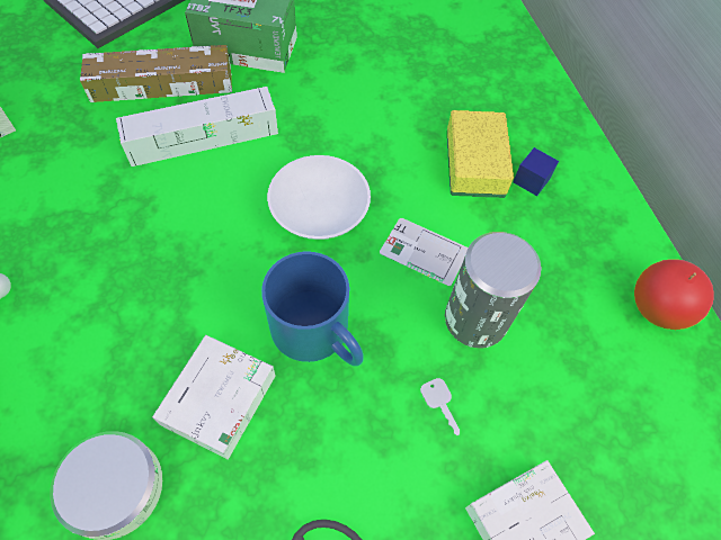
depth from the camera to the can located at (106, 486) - 50.4 centimetres
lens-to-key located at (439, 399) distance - 58.3 centimetres
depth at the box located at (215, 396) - 55.1 centimetres
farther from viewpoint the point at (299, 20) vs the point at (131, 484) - the point at (299, 20)
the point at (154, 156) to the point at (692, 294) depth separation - 12.7 centimetres
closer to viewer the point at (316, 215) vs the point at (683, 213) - the point at (316, 215)
